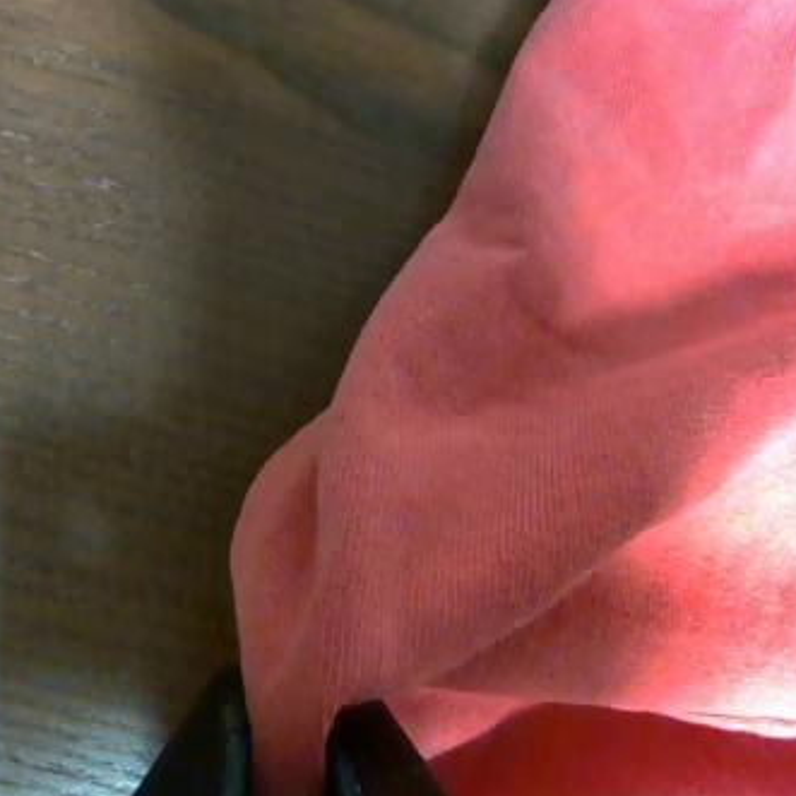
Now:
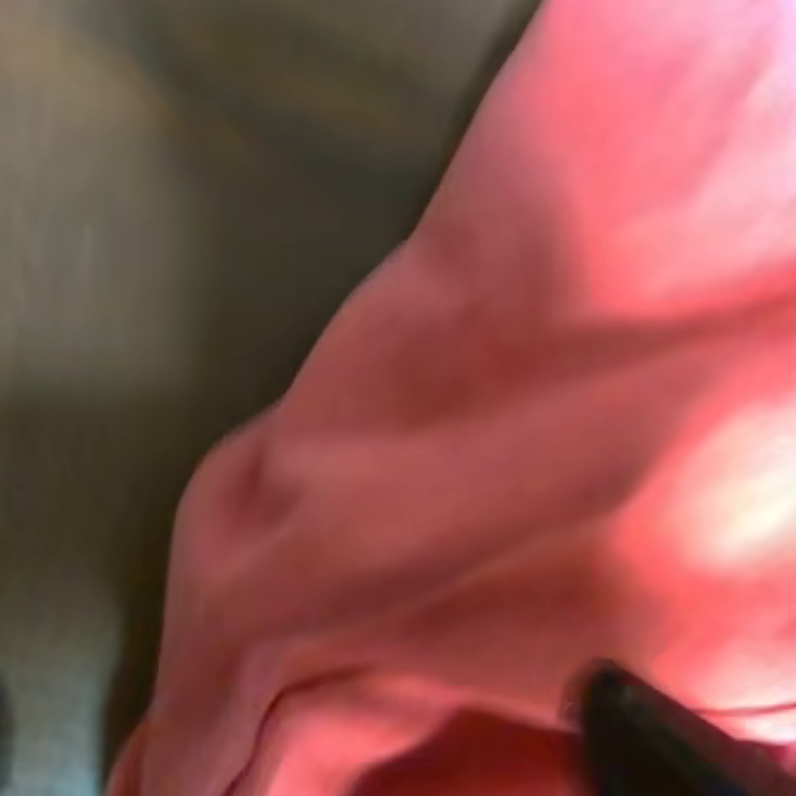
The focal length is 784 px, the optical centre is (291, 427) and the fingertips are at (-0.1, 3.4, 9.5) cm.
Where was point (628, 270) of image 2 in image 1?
[680, 239]
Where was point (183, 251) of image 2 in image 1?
[203, 214]
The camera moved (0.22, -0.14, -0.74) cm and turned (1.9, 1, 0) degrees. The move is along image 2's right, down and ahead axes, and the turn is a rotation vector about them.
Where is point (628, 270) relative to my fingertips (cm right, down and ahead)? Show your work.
In image 1: (680, 239)
Lens distortion: small
With the camera's turn undone = (680, 239) rotated by (-1.9, -1, 0) degrees = (660, 268)
Parallax in x = 660 - 628 = 32 px
Pixels from centre = 660 - 291 = 369 px
Depth = (focal length * move right - pixels from centre * move ahead) / parallax = (784 * 0.22 - 369 * (-0.74)) / 32 = (172.48 - (-273.06)) / 32 = 445.54 / 32 = 13.9 cm
Right of the camera = (x - centre x) * depth / focal length = (628 - 291) * 13.9 / 784 = 6.0 cm
Down from the camera = (y - centre y) * depth / focal length = (270 - 427) * 13.9 / 784 = -2.8 cm
From the fingertips = (right, down, depth) - fingertips = (6.0, -2.8, 13.9) - (-0.1, 3.4, 9.5) = (6.1, -6.2, 4.4) cm
Between the fingers? no
